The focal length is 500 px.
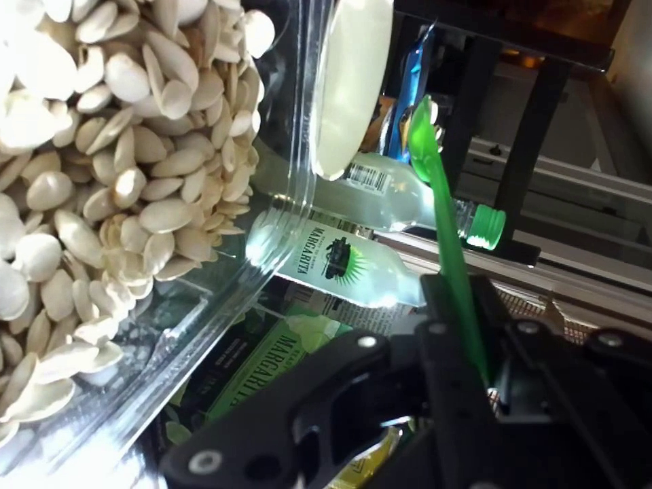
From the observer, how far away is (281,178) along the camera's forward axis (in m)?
0.234

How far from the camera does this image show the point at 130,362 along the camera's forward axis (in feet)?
0.559

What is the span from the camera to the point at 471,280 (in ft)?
0.510

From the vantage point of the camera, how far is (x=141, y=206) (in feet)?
0.573

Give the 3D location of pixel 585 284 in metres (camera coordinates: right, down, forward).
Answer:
(1.187, 0.182, 2.187)

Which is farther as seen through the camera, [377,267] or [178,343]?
[377,267]

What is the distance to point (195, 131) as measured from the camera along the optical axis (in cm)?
17.9

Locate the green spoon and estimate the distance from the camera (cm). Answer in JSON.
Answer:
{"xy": [445, 225], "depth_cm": 16.8}

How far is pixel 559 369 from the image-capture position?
0.098 metres

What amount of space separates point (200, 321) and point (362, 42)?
16.9 cm

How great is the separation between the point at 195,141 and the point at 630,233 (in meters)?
3.153

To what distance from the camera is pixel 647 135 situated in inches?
141.06

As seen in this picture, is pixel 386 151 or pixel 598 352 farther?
pixel 386 151

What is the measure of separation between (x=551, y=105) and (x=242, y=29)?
81.1 cm

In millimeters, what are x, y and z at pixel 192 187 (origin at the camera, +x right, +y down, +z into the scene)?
(-45, -19, 175)

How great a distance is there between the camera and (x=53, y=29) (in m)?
0.125

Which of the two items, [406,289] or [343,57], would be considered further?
[406,289]

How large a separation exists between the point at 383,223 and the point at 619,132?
427.8 centimetres
